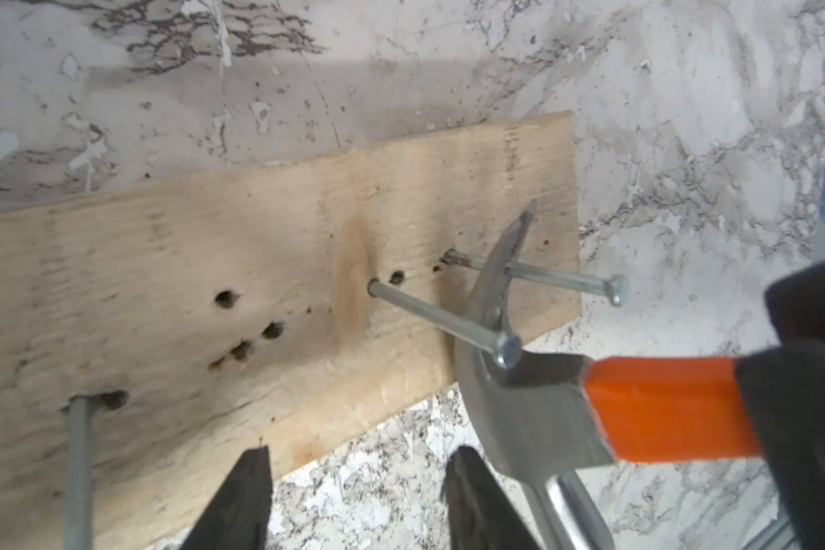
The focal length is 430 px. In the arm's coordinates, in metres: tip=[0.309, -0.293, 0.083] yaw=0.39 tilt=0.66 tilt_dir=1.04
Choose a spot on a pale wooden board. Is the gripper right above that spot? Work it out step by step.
Pale wooden board: pixel (17, 310)
Going straight down, the gripper lands at: (303, 415)
Offset right in the picture ≈ -0.059 m
Offset up in the picture ≈ 0.038 m
Picture right, in the arm's axes = (cos(yaw), sin(yaw)) = (cos(0.39), sin(0.39)) = (0.925, 0.380)
Picture up, in the arm's axes = (-sin(yaw), cos(yaw)) = (-0.380, 0.925)
Move = offset right · picture right + offset up · picture up = -0.059 · (0.925, 0.380) + 0.038 · (-0.380, 0.925) = (-0.069, 0.013) m
New position = tip + move = (0.309, -0.293) + (-0.069, 0.013) = (0.240, -0.280) m
Distance to move = √((-0.069)² + 0.013²) = 0.070 m
Lined up (within 0.02 m)? 0.070 ≥ 0.02, so no
